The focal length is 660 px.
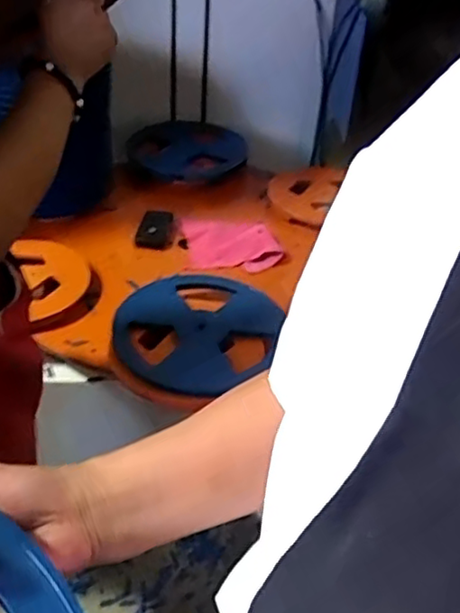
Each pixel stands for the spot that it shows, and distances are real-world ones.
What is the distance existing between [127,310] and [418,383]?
98.0cm

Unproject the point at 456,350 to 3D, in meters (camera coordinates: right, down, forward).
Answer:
(0.079, 0.015, 0.235)

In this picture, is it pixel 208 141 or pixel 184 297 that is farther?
pixel 208 141

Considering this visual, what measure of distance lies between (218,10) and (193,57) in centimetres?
13.3

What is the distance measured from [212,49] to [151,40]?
7.74 inches

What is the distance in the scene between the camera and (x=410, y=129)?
0.306 metres

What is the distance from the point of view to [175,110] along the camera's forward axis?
175.8 centimetres

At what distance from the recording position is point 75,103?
649 millimetres

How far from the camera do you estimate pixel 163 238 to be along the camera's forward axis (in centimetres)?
142.6

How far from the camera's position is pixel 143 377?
1084 millimetres

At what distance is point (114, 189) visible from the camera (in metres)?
1.498

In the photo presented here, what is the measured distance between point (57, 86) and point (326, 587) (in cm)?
53.3

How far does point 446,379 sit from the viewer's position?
236 millimetres

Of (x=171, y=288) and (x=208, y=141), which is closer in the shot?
(x=171, y=288)

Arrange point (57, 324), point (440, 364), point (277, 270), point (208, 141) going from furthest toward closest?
point (208, 141)
point (277, 270)
point (57, 324)
point (440, 364)

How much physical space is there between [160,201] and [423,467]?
1.316m

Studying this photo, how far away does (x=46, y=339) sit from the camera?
3.881 feet

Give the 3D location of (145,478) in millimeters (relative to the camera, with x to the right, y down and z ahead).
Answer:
(-51, 104, 398)

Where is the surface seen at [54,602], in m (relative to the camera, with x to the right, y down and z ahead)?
(-0.090, 0.152, 0.332)

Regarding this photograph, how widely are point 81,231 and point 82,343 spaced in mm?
321

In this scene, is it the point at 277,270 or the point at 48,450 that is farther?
the point at 277,270

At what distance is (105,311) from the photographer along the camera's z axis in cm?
124.7

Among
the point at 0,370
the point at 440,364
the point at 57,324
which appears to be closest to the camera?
the point at 440,364
